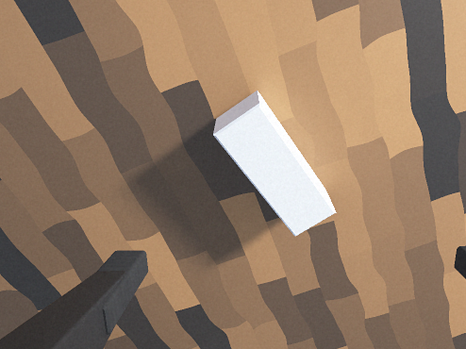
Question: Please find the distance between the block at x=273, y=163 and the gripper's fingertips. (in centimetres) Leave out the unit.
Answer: 9.4

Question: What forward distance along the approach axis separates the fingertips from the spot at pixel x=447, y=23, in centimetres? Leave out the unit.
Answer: 11.6

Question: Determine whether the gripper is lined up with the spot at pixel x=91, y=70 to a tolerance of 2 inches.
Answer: No.

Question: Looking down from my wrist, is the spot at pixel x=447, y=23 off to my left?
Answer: No.

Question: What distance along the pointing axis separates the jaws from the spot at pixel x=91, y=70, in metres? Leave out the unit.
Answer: 0.108

